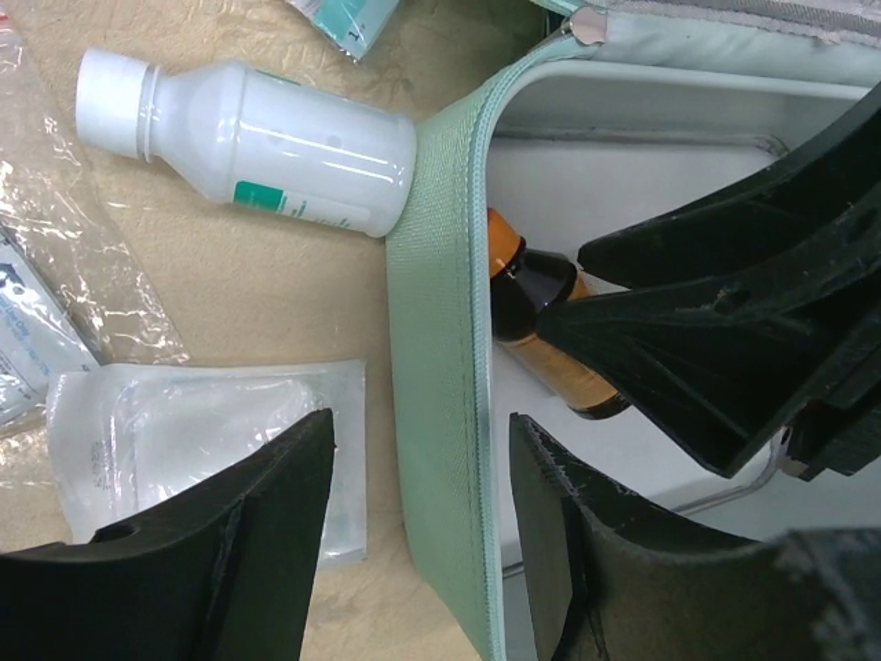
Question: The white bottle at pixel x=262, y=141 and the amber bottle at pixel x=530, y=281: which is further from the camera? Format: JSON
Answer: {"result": "amber bottle"}

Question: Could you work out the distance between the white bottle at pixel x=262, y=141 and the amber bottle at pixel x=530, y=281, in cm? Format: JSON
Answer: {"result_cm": 10}

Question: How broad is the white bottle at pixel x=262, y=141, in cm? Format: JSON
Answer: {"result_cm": 4}

